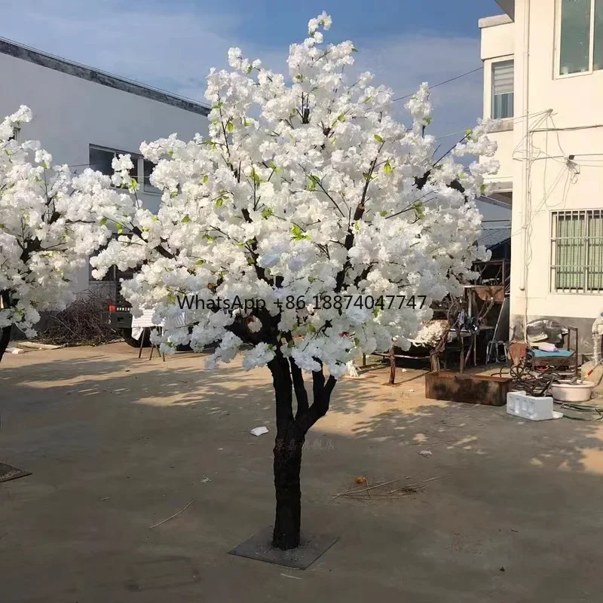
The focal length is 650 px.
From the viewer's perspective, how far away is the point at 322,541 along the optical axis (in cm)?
445

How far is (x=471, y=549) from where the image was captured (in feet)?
14.1

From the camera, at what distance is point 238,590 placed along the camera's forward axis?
3787 mm

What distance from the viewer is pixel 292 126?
452cm

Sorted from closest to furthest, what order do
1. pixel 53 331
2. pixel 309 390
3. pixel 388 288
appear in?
pixel 388 288, pixel 309 390, pixel 53 331

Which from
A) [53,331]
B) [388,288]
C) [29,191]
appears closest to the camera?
[388,288]

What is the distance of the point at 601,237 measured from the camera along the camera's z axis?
1084 centimetres

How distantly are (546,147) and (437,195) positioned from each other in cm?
802

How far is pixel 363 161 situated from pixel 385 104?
0.55 m

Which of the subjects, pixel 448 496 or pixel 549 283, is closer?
pixel 448 496

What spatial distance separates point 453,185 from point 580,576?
310 cm

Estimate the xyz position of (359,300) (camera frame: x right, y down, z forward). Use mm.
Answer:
(338, -7, 3812)

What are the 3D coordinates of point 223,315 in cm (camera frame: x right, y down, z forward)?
(-47, 8, 388)

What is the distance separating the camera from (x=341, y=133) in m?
3.98

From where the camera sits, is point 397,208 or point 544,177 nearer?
point 397,208

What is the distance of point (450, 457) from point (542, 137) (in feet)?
23.1

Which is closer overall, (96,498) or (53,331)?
(96,498)

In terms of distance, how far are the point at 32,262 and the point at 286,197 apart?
3194mm

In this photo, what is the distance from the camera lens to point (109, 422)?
7934 millimetres

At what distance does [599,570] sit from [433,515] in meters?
1.24

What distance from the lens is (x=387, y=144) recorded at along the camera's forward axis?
3.99 meters

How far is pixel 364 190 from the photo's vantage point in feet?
12.9

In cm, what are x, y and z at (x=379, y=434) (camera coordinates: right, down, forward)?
(88, 149, 729)
